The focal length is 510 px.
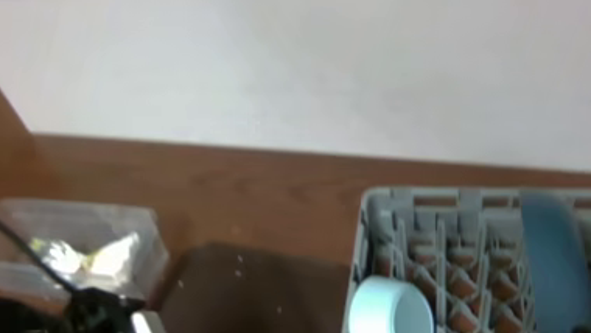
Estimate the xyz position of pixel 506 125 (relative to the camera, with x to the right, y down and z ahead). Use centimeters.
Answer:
(33.5, -6.5, 79.6)

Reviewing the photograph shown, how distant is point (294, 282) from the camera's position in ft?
2.48

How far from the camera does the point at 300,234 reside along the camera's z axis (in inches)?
32.62

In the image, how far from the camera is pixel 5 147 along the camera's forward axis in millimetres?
1170

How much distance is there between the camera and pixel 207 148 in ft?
3.44

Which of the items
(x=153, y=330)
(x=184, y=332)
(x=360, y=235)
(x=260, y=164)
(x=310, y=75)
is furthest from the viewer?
(x=260, y=164)

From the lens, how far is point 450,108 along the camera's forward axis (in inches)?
31.75

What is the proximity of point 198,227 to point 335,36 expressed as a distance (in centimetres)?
39.8

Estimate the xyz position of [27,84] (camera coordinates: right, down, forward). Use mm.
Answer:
(-582, -177, 1111)

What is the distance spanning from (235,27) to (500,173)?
1.646 ft

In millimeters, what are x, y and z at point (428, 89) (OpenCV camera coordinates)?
(210, -121, 797)

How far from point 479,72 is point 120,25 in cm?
61.7

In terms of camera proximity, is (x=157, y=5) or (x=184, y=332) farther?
(x=157, y=5)

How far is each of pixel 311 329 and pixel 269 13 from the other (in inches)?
18.92

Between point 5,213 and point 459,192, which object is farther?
point 5,213

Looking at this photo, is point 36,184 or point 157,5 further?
point 36,184

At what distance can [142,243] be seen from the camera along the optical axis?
77.0 cm

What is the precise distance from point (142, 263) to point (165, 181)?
262mm

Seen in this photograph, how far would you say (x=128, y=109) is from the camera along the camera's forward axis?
1.06 meters

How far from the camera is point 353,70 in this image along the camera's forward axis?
2.686 ft

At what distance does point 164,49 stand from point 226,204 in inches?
11.80

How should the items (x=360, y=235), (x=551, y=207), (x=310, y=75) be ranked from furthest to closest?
1. (x=310, y=75)
2. (x=360, y=235)
3. (x=551, y=207)

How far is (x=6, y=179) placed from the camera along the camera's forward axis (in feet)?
3.65
